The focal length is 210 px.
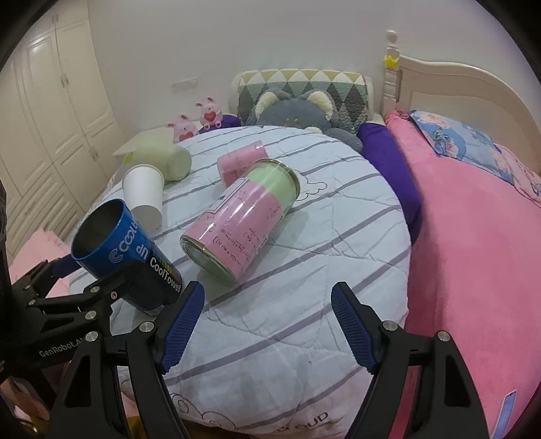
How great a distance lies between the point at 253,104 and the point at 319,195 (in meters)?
0.887

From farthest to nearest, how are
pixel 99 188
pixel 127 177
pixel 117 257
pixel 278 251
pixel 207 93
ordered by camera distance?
1. pixel 99 188
2. pixel 207 93
3. pixel 127 177
4. pixel 278 251
5. pixel 117 257

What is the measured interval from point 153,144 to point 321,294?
34.5 cm

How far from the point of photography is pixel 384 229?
0.218 m

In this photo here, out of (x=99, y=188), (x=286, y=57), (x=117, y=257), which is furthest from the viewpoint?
(x=99, y=188)

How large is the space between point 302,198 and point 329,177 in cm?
6.3

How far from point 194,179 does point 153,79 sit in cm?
143.7

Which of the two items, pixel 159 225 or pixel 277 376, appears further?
pixel 159 225

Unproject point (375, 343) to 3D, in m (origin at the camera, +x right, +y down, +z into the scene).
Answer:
(0.042, 0.043, 0.063)

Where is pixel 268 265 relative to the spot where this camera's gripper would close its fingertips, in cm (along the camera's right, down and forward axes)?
(0.1, -0.1, 8.0)

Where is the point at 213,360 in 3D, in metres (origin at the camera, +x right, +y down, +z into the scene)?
(-0.045, 0.111, 0.149)

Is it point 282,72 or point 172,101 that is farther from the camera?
point 172,101

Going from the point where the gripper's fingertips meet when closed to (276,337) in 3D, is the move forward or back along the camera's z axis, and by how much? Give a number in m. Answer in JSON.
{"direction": "forward", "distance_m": 0.031}

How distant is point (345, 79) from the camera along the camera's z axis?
0.769 m

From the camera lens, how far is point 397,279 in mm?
174

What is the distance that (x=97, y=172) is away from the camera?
135.5 cm

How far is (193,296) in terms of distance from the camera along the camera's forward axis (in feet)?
0.319

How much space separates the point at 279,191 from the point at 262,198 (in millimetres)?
24

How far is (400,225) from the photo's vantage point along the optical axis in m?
0.219

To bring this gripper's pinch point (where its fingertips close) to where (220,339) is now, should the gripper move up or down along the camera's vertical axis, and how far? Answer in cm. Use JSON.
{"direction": "down", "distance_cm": 5.9}

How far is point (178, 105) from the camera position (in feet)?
4.028

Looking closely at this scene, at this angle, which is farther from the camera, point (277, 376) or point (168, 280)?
point (168, 280)

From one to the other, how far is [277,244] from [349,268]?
0.081 m

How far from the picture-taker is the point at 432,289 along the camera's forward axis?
0.365 m

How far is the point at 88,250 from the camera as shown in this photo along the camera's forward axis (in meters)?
0.116

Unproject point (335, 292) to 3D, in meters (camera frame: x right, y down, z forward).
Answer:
(0.038, 0.034, 0.105)

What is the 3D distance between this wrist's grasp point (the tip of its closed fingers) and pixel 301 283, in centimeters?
7.2
